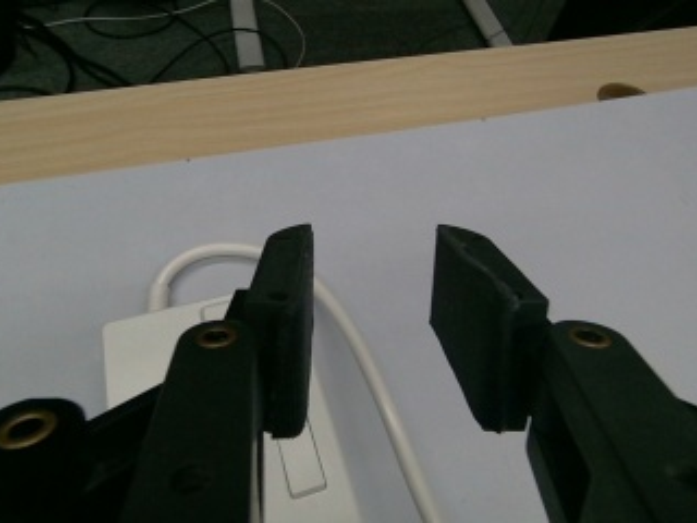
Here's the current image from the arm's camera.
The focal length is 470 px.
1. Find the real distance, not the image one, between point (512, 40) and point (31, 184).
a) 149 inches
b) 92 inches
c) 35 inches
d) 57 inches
d) 57 inches
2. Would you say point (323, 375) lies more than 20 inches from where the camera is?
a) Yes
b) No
b) No
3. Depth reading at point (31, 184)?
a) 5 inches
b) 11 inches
b) 11 inches
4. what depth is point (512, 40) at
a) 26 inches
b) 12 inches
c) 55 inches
c) 55 inches
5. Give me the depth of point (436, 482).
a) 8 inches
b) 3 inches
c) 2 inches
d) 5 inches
a) 8 inches
